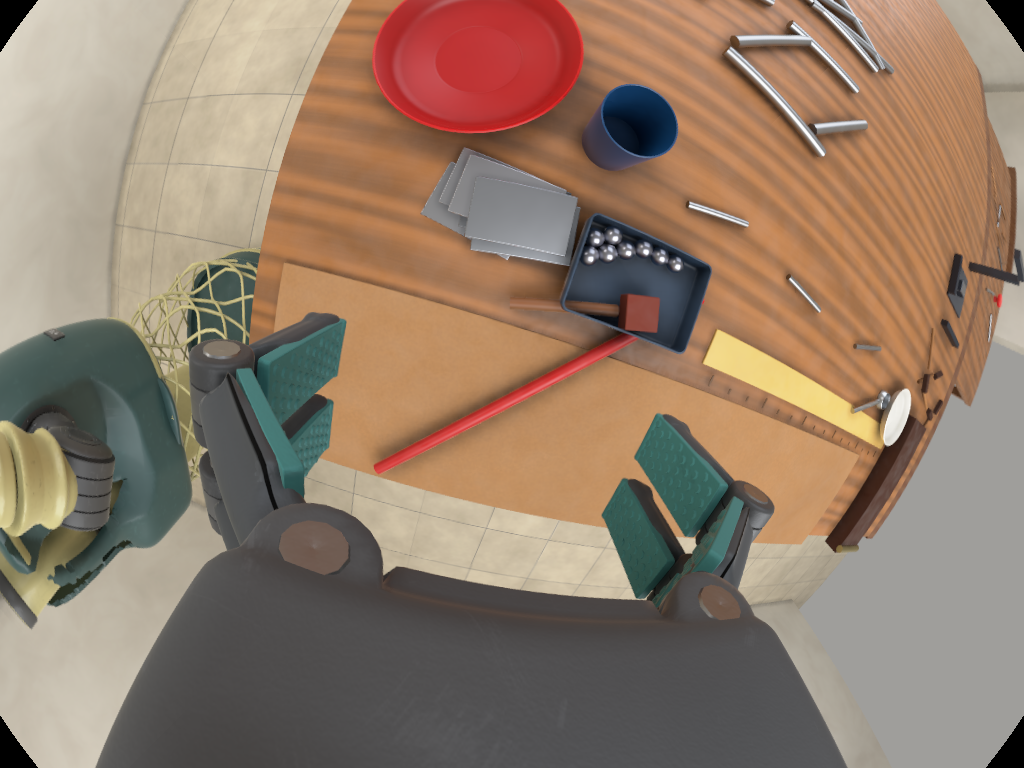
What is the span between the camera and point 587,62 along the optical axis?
357mm

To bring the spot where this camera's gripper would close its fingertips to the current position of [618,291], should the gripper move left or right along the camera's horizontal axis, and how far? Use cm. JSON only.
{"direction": "right", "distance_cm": 14.9}

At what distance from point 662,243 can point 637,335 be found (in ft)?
0.409

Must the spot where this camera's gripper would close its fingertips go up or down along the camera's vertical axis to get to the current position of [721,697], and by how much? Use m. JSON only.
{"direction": "down", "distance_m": 0.018}

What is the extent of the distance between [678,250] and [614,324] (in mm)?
132

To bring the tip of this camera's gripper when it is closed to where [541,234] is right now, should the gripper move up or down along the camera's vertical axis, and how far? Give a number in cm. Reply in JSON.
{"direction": "up", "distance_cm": 20.3}

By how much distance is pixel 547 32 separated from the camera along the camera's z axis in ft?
1.065

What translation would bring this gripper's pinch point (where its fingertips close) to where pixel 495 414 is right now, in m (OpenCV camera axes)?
(-0.015, 0.025, 0.381)

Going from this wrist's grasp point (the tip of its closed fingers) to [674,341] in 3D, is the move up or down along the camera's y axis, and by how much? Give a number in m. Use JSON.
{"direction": "up", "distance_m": 0.077}

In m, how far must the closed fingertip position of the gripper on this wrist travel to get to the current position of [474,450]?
0.434

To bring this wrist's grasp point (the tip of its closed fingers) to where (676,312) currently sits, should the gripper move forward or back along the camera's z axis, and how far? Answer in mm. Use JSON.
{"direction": "forward", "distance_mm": 344}

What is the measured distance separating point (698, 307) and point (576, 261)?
0.177 m

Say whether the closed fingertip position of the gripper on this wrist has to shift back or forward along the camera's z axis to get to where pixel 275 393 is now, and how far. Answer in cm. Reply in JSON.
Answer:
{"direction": "back", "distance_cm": 5.4}

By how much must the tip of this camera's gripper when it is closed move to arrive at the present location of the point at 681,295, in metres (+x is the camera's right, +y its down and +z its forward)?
(0.245, -0.140, 0.338)

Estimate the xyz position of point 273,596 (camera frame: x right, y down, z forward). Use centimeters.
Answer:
(-2.2, 1.9, 2.4)

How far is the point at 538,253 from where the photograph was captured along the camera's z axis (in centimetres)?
44.6

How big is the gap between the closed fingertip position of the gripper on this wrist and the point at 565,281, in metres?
0.366

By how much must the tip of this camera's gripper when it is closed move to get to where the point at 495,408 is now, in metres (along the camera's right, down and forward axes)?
(-0.015, 0.017, 0.375)

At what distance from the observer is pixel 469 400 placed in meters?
0.520

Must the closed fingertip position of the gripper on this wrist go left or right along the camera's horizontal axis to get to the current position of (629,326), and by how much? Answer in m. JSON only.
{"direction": "right", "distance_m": 0.153}
